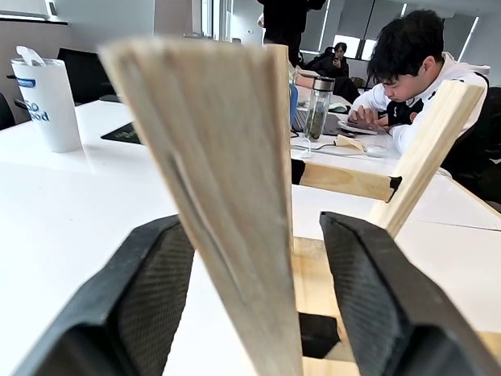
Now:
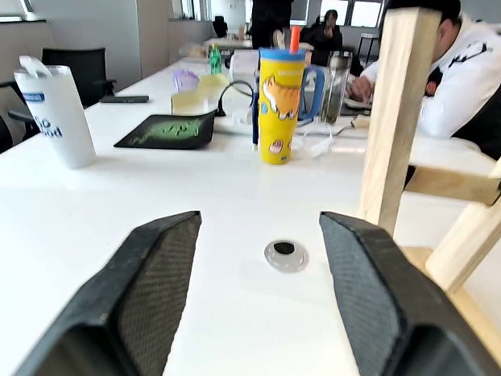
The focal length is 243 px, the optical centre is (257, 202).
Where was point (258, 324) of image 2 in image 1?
hidden
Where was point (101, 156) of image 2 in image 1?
[86, 144]
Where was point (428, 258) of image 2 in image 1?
hidden
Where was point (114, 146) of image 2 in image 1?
[101, 137]
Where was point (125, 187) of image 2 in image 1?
[98, 172]
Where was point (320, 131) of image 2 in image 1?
[301, 146]
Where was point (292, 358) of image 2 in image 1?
[204, 330]
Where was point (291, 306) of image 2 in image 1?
hidden
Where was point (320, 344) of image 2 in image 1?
hidden
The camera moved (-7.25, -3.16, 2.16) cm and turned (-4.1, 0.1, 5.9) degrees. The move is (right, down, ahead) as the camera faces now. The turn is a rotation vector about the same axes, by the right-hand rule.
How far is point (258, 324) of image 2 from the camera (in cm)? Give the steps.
Same point in image 1: hidden, so can't triangulate
Estimated depth ≈ 25.0 cm
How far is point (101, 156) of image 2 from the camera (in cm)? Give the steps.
Same point in image 1: (86, 144)
Lens distortion: small
Corrected for the turn = (86, 144) rotated by (4.1, -0.1, -5.9) degrees = (76, 144)
Disparity in x = 76 − 101 = -25 px
Pixels from centre = 76 − 257 = -181 px
Depth = (focal length × move right − pixels from centre × move ahead) ÷ disparity = (243 × (-7.25) − (-181) × 2.16) ÷ (-25) = (-1761.75 − (-390.96)) ÷ (-25) = -1370.79 ÷ (-25) = 54.8 cm
